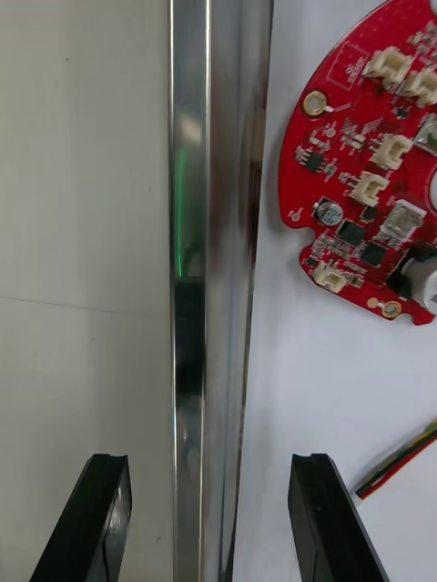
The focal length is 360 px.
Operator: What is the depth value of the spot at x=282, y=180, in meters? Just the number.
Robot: 0.105
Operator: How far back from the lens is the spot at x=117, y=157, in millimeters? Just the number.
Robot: 128
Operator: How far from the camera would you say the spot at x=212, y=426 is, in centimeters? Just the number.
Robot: 12.1
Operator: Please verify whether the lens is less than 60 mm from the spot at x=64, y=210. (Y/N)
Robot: N
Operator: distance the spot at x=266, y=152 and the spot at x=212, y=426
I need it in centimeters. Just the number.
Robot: 9.3
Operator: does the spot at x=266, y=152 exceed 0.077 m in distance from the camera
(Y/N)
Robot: Y
